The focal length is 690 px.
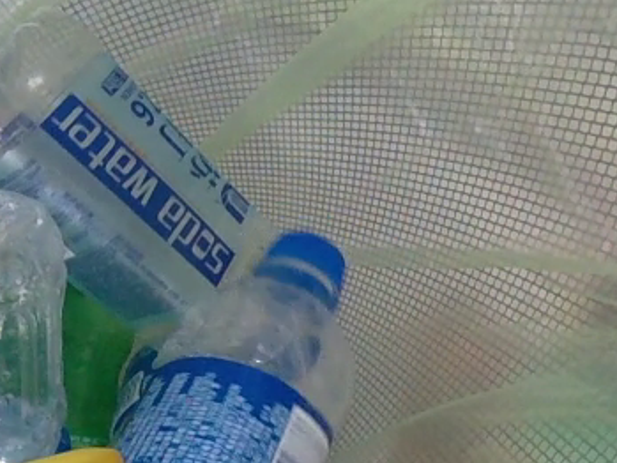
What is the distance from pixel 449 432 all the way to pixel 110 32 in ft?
0.570

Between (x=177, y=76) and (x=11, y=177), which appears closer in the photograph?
(x=11, y=177)

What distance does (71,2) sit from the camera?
23.8 centimetres

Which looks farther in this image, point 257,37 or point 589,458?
point 257,37

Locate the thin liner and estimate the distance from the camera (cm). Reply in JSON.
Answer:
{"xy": [430, 11], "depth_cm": 19.9}

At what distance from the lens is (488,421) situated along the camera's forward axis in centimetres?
19.7

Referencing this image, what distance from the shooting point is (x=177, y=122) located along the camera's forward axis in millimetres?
271

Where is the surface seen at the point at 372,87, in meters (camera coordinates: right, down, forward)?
(0.021, -0.046, 0.226)

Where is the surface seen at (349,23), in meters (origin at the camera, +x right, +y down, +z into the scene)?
(0.013, -0.064, 0.217)

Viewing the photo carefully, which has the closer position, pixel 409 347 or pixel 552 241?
pixel 552 241

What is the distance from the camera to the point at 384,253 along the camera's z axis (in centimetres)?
25.5

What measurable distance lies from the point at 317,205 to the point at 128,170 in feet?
0.236

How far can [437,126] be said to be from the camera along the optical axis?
0.215m

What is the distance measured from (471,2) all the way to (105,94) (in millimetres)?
118

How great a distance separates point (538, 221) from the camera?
19.0 centimetres

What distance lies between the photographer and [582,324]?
0.576ft

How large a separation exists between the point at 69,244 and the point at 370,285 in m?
0.102

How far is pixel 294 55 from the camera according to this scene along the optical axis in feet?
0.776
